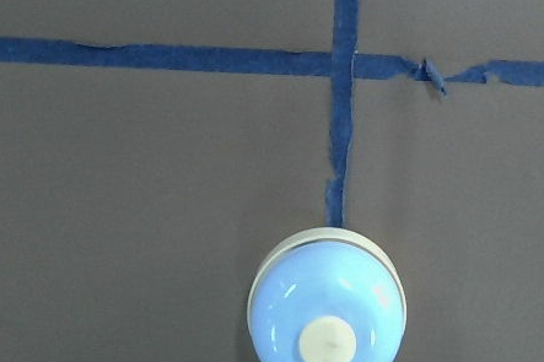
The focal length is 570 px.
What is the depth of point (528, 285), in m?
0.242
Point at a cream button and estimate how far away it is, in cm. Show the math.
Location: (327, 342)
Opposite edges: (299, 344), (355, 344)
Size in pixels = 355 - 299 = 56 px
True size ≈ 2.0 cm
Distance = focal length * true size / size in pixels = 570 * 2.0 / 56 = 20.4 cm
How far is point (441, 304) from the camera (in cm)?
24.2
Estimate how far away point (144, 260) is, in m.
0.240
